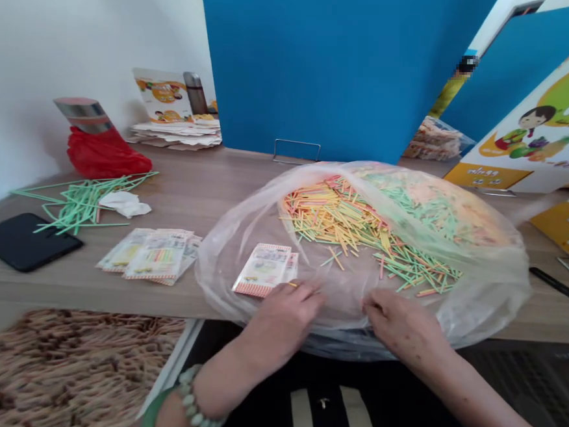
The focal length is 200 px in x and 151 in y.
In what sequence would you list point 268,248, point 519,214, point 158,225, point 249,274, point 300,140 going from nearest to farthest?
point 249,274
point 268,248
point 158,225
point 300,140
point 519,214

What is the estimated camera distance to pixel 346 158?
663 mm

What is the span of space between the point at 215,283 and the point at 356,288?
0.772 feet

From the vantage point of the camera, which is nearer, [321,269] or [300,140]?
[321,269]

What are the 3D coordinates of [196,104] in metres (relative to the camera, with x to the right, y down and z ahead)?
(-0.376, -0.625, 0.903)

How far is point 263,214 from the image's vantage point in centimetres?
46.1

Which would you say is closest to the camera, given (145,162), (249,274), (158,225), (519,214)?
(249,274)

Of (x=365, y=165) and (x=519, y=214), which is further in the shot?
(x=519, y=214)

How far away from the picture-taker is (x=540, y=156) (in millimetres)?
509

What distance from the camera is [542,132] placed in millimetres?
443

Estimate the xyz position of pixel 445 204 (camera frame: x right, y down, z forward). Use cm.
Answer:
(41.3, -3.0, 46.9)

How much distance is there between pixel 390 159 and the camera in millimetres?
635

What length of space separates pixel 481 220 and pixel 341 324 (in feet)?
1.602

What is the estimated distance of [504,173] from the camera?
58.5 centimetres

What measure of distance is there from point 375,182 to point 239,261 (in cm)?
38.3

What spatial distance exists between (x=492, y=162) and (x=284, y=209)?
682mm

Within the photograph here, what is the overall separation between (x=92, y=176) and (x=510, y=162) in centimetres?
117.0

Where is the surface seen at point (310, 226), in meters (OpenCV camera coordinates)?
(0.059, 0.039, 0.447)

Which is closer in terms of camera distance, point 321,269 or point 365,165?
point 321,269

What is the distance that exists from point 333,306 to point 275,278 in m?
0.111

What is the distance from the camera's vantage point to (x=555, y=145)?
1.541ft

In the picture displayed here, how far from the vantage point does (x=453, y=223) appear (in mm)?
434

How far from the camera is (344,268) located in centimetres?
37.8
